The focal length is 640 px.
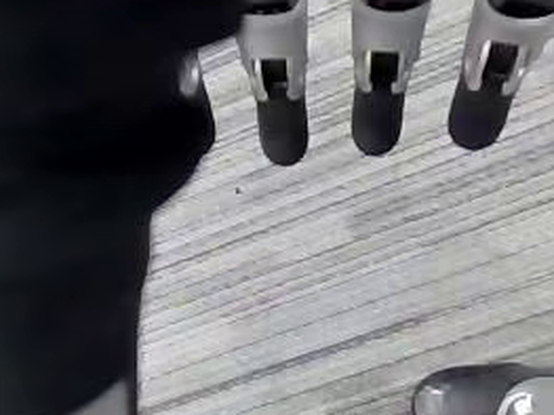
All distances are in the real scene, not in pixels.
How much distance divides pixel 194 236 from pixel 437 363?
10.64 inches

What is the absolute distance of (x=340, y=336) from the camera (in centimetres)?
57.9

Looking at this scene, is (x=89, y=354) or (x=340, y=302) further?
(x=340, y=302)

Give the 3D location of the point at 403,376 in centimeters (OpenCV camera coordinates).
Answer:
(11.5, 15.2, 55.2)

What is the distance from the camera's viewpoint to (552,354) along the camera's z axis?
0.515 m

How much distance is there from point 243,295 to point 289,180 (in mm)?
123

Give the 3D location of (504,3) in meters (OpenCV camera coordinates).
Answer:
(0.045, -0.040, 0.122)

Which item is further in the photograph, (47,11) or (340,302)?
(340,302)

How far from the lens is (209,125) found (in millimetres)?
69

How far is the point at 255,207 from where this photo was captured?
0.635 meters

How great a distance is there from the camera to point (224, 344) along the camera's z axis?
613mm

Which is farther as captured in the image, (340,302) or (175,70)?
(340,302)

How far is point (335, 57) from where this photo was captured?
0.644m

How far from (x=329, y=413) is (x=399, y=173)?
0.764 ft

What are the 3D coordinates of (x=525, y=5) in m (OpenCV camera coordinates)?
(0.049, -0.040, 0.121)

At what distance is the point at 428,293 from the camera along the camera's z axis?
22.06 inches

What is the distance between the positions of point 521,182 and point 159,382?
396 mm

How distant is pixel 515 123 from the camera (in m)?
0.570

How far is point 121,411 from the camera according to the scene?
0.208 ft
